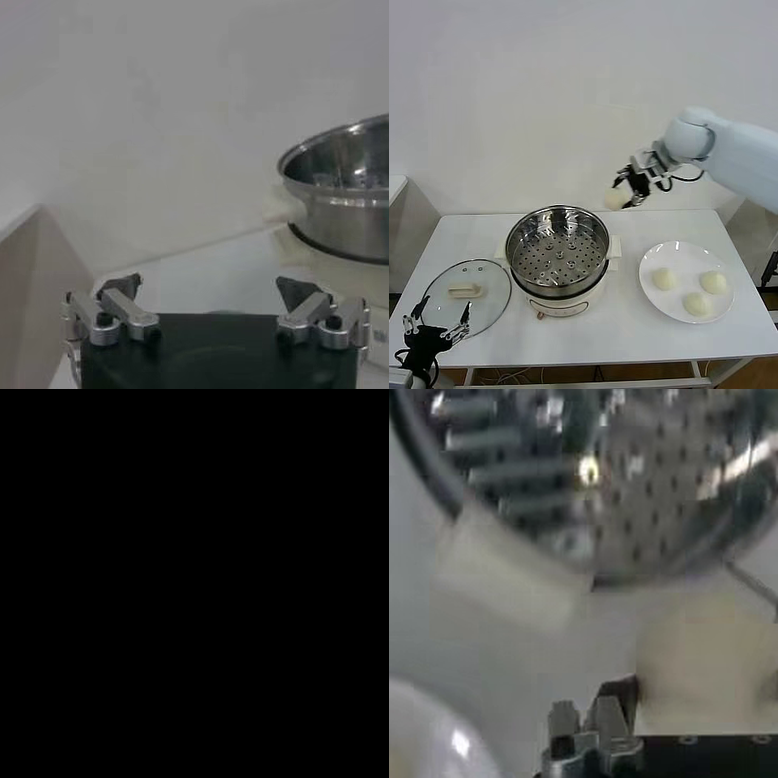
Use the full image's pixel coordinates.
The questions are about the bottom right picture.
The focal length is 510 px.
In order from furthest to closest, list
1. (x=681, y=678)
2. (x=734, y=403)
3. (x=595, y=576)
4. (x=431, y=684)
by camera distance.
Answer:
1. (x=431, y=684)
2. (x=734, y=403)
3. (x=595, y=576)
4. (x=681, y=678)

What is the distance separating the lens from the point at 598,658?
530 mm

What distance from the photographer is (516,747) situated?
495mm

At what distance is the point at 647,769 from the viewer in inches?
5.95

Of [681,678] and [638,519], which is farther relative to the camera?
[638,519]

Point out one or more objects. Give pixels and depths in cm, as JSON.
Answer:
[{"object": "baozi", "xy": [709, 657], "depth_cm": 21.9}]

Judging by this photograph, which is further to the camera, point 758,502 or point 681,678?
point 758,502

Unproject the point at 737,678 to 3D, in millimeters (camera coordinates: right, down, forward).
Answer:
(67, 42, 215)

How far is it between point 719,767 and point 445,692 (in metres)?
0.37

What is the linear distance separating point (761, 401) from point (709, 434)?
0.171 feet

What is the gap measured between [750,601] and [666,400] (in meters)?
0.29

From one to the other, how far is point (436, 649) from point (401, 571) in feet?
0.24

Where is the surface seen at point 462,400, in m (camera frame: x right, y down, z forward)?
(-0.078, -0.121, 0.357)

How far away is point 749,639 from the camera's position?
0.22m

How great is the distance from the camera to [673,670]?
0.722 feet

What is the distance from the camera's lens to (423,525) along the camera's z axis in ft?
1.59

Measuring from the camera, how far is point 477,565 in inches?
14.29

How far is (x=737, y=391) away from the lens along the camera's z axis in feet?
1.35
